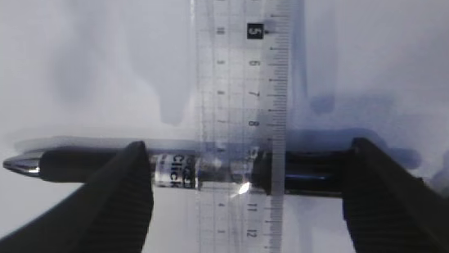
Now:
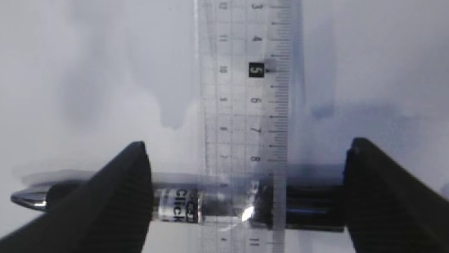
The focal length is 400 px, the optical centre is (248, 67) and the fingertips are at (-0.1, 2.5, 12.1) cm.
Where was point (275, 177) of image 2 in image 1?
[274, 142]
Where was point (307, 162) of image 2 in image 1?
[307, 128]
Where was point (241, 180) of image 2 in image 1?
[239, 145]
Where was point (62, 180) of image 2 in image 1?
[55, 147]
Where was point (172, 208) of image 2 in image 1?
[168, 173]
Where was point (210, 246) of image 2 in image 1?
[207, 212]
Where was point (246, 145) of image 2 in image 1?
[244, 109]
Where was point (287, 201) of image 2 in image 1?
[286, 166]
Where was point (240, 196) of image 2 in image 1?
[238, 162]
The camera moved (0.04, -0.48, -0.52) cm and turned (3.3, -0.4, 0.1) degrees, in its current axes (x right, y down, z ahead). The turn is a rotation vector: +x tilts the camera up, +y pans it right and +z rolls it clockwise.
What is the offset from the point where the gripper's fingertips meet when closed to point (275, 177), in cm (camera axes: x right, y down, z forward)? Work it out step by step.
Match in image 1: (274, 142)
Lens distortion: small
With the camera's turn undone = (274, 142) rotated by (-3.3, 0.4, -0.1) degrees = (277, 166)
Parallax in y = 166 - 177 = -11 px
Pixels from centre = 166 - 67 = 99 px
Depth = (focal length × move down - pixels from centre × move ahead) / parallax = (400 × (-0.48) - 99 × (-0.52)) / (-11) = (-192 - (-51.48)) / (-11) = -140.52 / (-11) = 12.8 cm
Right of the camera = (x - centre x) × depth / focal length = (275 - 248) × 12.8 / 400 = 0.9 cm
Down from the camera = (y - centre y) × depth / focal length = (177 - 67) × 12.8 / 400 = 3.5 cm
From the fingertips = (right, down, depth) - fingertips = (0.9, 3.5, 12.8) - (-0.1, 2.5, 12.1) = (1.0, 1.0, 0.7) cm
Is that point where the fingertips would close? maybe
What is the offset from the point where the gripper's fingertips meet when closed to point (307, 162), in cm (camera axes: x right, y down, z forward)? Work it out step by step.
Match in image 1: (307, 128)
Lens distortion: small
With the camera's turn undone = (307, 128) rotated by (-3.3, 0.4, -0.1) degrees = (311, 152)
Parallax in y = 152 - 162 = -10 px
Pixels from centre = 152 - 67 = 85 px
Depth = (focal length × move down - pixels from centre × move ahead) / parallax = (400 × (-0.48) - 85 × (-0.52)) / (-10) = (-192 - (-44.2)) / (-10) = -147.8 / (-10) = 14.8 cm
Right of the camera = (x - centre x) × depth / focal length = (307 - 248) × 14.8 / 400 = 2.2 cm
Down from the camera = (y - centre y) × depth / focal length = (162 - 67) × 14.8 / 400 = 3.5 cm
From the fingertips = (right, down, depth) - fingertips = (2.2, 3.5, 14.8) - (-0.1, 2.5, 12.1) = (2.3, 1.0, 2.7) cm
Is that point where the fingertips would close? no
